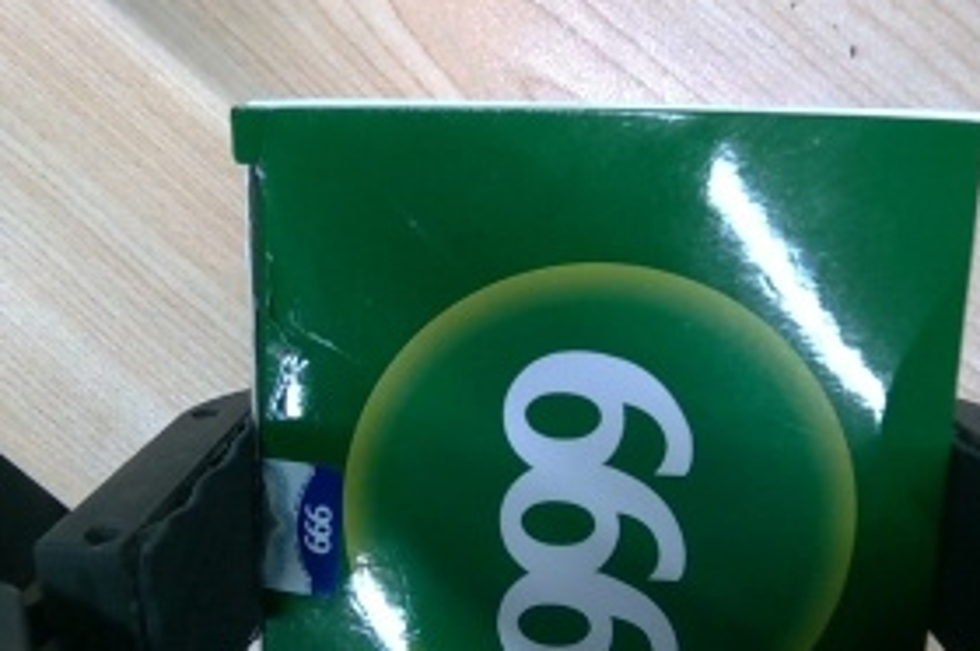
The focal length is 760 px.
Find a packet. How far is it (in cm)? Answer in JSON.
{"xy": [610, 309], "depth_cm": 7.8}
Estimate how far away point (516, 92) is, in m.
0.149
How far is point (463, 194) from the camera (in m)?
0.076
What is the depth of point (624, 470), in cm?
8.0
